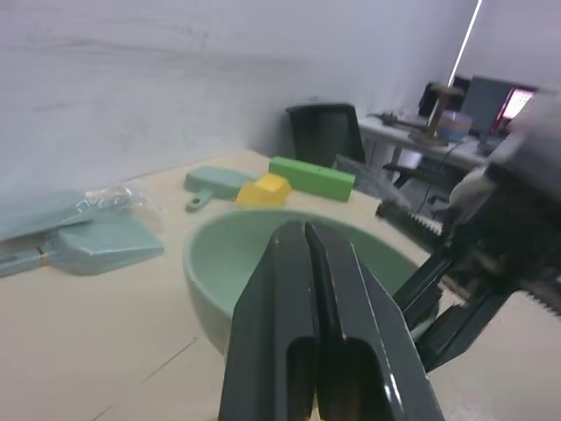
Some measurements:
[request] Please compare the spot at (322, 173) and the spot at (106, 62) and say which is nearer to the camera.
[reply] The spot at (106, 62) is closest.
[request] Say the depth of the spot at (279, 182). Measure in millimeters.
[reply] That's 653 millimeters.
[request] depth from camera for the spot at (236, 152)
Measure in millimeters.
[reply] The depth is 872 millimeters.
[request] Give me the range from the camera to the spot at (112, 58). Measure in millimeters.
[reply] 544 millimeters or so.
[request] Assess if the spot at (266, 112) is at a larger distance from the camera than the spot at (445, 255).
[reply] yep
